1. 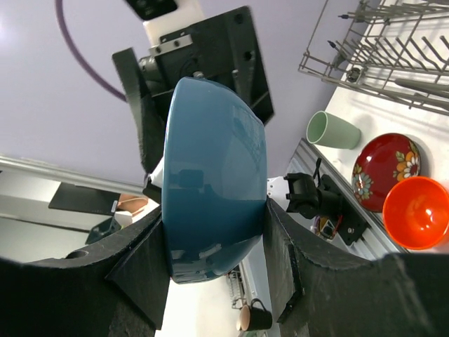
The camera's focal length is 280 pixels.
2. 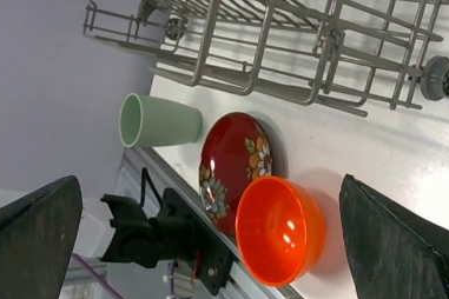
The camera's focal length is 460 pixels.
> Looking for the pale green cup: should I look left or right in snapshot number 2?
Left.
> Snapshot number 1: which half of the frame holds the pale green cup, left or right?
Right.
